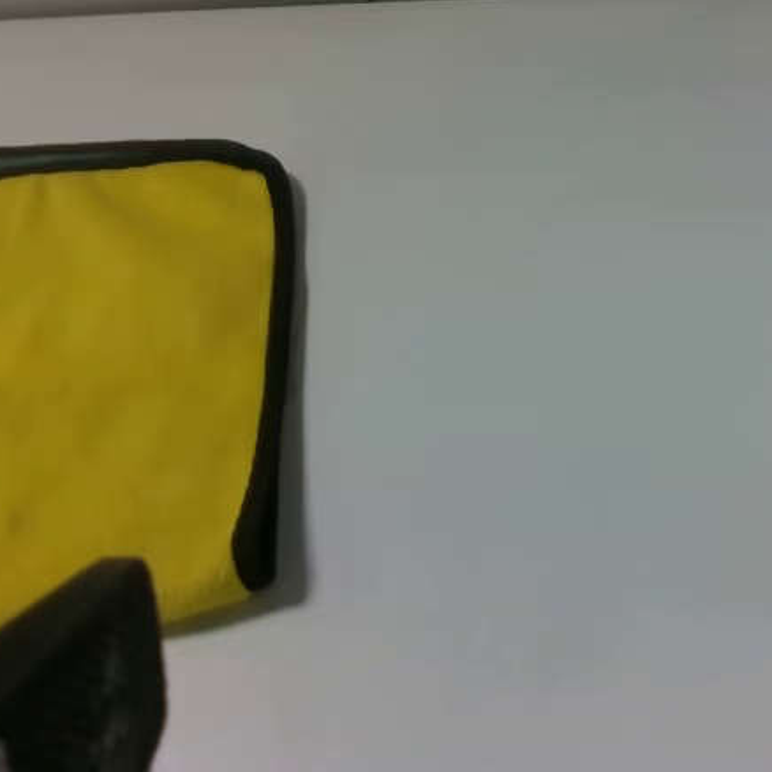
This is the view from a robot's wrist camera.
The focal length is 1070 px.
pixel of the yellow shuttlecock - not visible
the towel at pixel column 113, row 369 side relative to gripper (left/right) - left
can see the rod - no
